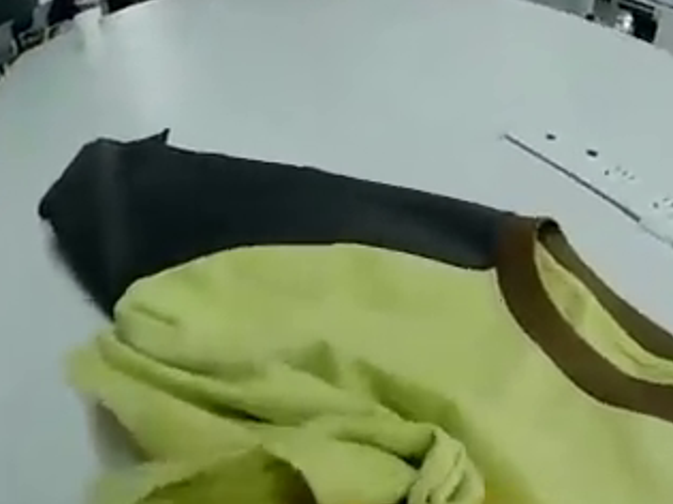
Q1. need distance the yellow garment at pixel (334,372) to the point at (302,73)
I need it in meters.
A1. 0.375

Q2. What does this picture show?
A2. A crumpled yellow-green garment with a dark sleeve and a brown neckband lies on a large white table.

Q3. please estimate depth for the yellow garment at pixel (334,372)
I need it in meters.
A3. 0.140

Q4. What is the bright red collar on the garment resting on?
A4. The collar is brown, not red; the garment is on a white table.

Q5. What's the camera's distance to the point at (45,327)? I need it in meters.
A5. 0.203

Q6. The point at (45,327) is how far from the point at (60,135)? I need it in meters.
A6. 0.297

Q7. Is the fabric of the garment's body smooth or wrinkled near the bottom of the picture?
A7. Wrinkled and bunched up

